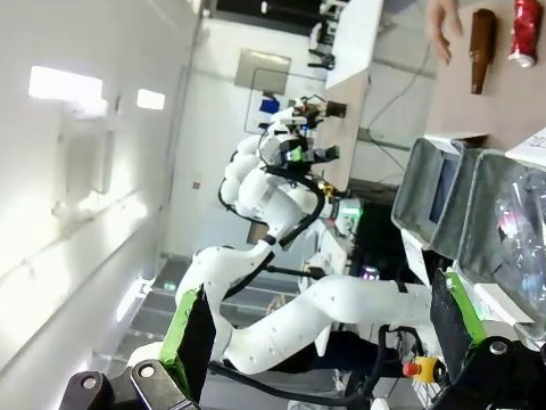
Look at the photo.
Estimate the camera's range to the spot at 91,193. About 10.2 feet.
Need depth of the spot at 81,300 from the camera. About 10.4 feet.
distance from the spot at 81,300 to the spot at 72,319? About 0.7 feet.
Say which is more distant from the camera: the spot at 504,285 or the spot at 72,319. The spot at 72,319.
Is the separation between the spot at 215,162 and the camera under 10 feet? Nope.
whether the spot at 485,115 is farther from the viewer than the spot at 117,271 Nope.
